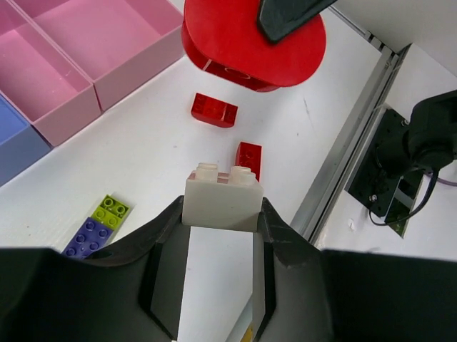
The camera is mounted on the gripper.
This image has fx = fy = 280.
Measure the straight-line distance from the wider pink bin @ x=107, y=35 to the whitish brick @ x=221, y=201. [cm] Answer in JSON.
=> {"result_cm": 38.3}
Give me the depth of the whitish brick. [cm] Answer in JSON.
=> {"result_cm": 12.1}
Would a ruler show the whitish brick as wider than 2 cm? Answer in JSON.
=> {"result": true}
